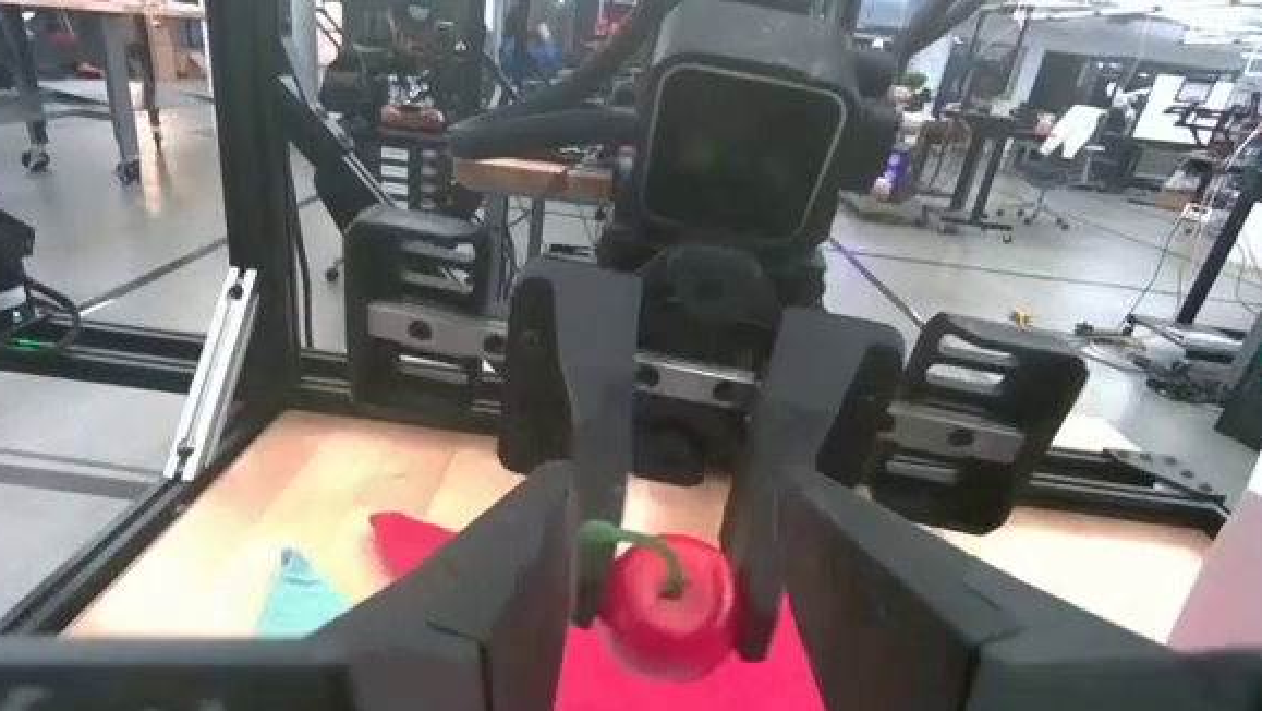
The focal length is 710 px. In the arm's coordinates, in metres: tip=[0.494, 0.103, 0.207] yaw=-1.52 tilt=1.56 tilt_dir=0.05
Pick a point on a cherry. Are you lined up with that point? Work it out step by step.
Cherry: at (668, 605)
Spot straight below the gripper: (637, 647)
Offset right in the image: about 0.005 m
Offset up in the image: about 0.007 m
Image right, in the arm's axes = (cos(yaw), sin(yaw)) = (cos(-1.52), sin(-1.52)) = (0.051, -0.999)
Image up, in the arm's axes = (-sin(yaw), cos(yaw)) = (0.999, 0.051)
Move = offset right * image right + offset up * image up = 0.005 * (0.051, -0.999) + 0.007 * (0.999, 0.051) = (0.007, -0.005) m
Target = tip + move = (0.494, 0.103) + (0.007, -0.005) = (0.501, 0.098) m
Length of the move = sqrt(0.007^2 + (-0.005)^2) = 0.009 m
Lined up (within 0.02 m)? 0.009 < 0.02, so yes
